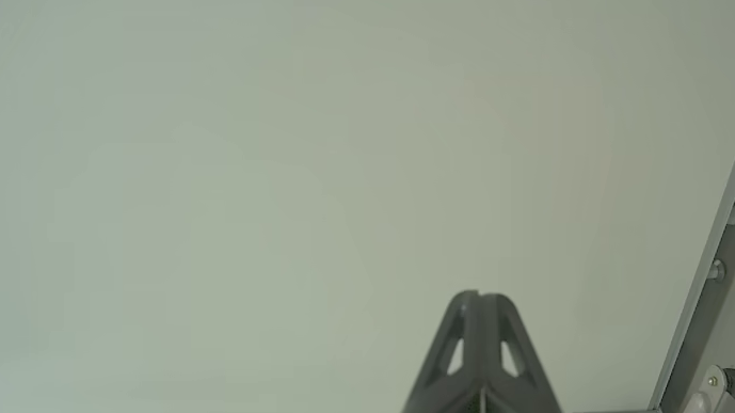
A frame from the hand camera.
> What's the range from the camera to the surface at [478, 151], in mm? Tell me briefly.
Along the camera's viewing axis, the surface at [478, 151] is 616 mm out.
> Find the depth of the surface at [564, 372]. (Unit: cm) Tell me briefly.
The camera is separated from the surface at [564, 372] by 76.5 cm.
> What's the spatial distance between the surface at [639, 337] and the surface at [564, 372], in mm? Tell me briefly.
Taking depth into account, the surface at [639, 337] and the surface at [564, 372] are 128 mm apart.
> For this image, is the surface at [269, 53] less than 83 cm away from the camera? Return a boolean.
true
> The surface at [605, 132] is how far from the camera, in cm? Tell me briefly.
From the lens, the surface at [605, 132] is about 58.8 cm away.
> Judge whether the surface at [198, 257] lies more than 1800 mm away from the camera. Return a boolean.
false
